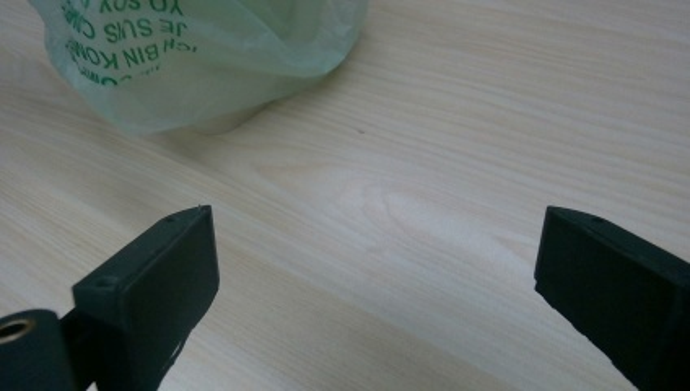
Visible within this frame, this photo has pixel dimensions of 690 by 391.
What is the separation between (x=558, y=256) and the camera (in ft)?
0.28

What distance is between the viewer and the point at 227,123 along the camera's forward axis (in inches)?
9.97

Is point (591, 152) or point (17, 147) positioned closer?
point (591, 152)

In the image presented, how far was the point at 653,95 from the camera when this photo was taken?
0.24 m

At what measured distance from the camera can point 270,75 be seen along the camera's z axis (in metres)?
0.24

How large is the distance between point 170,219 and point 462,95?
0.23 m

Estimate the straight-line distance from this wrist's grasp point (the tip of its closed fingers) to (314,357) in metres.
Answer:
0.10

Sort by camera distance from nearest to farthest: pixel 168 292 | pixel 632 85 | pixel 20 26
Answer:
pixel 168 292, pixel 632 85, pixel 20 26

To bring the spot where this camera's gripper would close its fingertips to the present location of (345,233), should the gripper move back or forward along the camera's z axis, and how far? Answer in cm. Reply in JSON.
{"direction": "forward", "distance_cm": 9.5}

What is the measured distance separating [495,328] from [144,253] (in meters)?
0.16

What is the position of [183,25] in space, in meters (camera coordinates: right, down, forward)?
(-0.084, -0.088, 0.182)

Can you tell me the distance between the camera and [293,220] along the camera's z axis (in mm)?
215

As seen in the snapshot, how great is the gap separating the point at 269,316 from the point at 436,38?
0.26m

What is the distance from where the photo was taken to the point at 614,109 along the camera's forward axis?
240 millimetres

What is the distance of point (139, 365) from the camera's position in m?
0.06

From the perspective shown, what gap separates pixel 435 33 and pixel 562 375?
26.3cm

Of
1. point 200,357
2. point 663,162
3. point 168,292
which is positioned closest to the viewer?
point 168,292

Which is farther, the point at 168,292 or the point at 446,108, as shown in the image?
the point at 446,108

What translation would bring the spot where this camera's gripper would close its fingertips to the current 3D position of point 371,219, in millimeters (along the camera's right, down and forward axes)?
(8, 8, 99)

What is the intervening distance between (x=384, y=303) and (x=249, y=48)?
0.17 metres

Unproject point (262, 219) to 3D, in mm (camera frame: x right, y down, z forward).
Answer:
(-50, 15, 217)

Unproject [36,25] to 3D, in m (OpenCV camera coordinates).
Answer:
(-0.317, -0.175, 0.362)

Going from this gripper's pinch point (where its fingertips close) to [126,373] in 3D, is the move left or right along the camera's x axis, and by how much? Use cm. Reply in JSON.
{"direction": "left", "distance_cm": 4.6}

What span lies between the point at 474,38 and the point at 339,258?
22.1 centimetres

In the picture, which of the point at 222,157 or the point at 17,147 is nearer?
the point at 222,157

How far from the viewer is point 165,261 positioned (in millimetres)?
69

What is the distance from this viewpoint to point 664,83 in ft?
0.82
